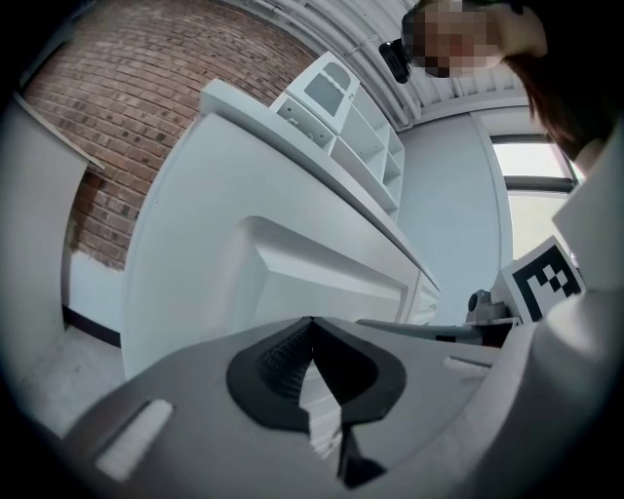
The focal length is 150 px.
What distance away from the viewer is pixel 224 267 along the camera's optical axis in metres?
0.090

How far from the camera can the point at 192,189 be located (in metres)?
0.074

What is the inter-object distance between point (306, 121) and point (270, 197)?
656mm

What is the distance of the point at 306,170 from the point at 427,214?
4.654 ft

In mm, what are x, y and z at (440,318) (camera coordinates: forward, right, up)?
(783, 909, -509)

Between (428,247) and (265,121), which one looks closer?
(265,121)

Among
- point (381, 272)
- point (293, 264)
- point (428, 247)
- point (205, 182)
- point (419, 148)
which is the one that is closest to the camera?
point (205, 182)

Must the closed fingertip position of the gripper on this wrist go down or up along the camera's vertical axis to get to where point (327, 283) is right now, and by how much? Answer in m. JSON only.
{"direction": "up", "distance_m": 0.021}

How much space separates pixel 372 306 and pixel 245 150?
19.7 cm

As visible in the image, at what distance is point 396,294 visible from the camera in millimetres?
206

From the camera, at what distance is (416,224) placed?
113.2 centimetres

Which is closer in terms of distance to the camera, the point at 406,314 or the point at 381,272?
the point at 381,272

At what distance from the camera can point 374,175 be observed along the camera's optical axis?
30.64 inches

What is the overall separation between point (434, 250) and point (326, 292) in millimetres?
1270

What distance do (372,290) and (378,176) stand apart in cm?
89.7

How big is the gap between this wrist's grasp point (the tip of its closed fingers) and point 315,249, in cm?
5.2

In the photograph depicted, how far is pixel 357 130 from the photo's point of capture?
78.9 cm

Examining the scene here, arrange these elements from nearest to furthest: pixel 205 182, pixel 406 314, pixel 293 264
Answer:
1. pixel 205 182
2. pixel 293 264
3. pixel 406 314

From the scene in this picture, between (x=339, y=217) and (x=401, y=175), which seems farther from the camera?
(x=401, y=175)

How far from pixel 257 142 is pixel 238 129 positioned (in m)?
0.018

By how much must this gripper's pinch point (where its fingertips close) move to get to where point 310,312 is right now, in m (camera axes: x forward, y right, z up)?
(0.007, -0.009, -0.002)

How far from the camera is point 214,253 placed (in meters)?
0.085

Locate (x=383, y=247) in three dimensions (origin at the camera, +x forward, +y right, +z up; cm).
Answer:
(16.0, 8.3, -0.1)

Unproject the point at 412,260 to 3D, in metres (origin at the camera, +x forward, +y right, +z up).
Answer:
(0.227, 0.176, -0.025)

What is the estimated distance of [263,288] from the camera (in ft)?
0.336

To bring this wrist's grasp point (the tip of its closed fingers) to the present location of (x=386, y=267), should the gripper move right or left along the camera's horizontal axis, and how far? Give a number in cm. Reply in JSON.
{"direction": "right", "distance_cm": 8.4}

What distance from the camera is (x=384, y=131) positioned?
2.987 ft
